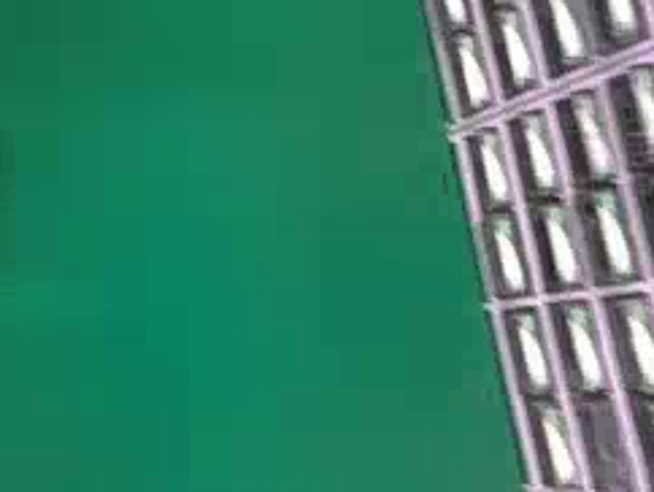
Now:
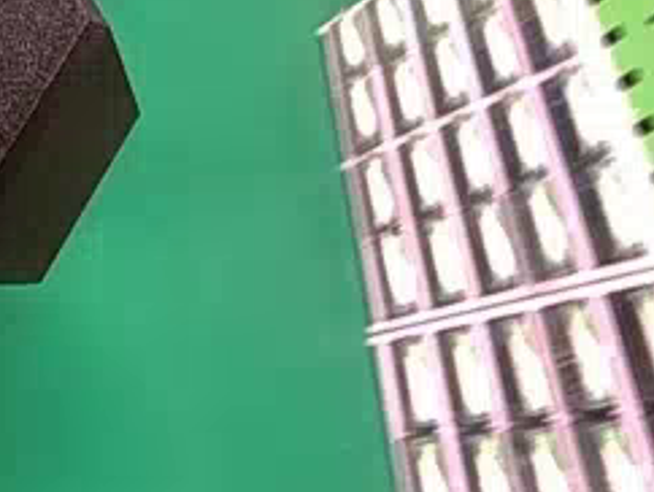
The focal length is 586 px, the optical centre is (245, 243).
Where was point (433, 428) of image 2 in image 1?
[506, 207]
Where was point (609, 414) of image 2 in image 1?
out of view
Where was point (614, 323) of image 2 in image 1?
out of view
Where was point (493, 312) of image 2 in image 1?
[562, 93]
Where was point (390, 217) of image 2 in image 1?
[462, 19]
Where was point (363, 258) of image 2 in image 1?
[438, 63]
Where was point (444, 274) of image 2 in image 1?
[515, 65]
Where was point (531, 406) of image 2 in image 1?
[596, 173]
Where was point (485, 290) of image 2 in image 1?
[553, 72]
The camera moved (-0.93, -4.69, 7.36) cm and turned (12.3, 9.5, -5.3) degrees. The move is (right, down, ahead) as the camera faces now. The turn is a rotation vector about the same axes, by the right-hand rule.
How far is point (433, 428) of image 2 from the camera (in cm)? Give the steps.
In image 1: (506, 207)
Lens distortion: small
With the camera's turn undone = (506, 207) rotated by (-12.3, -9.5, 5.3) degrees = (396, 351)
Parallax in y = 351 - 428 = -77 px
Pixels from centre = 351 - 243 = 108 px
Depth = (focal length · move down - pixels from centre · move ahead) / parallax = (586 · (-4.69) - 108 · 7.36) / (-77) = (-2748.34 - 794.88) / (-77) = -3543.22 / (-77) = 46.0 cm
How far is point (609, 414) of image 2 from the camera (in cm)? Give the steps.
In image 1: out of view, so can't triangulate
Estimated depth ≈ 37.4 cm
